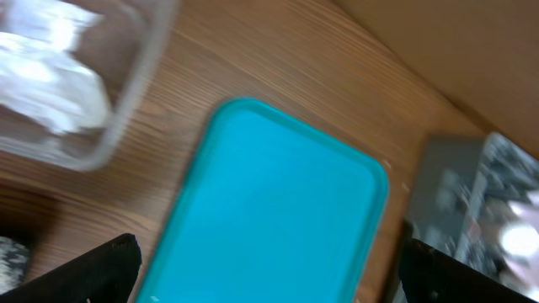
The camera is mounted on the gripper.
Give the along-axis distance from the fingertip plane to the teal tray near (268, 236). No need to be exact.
Approx. 8 in.

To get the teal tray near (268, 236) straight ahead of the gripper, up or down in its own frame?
Down.

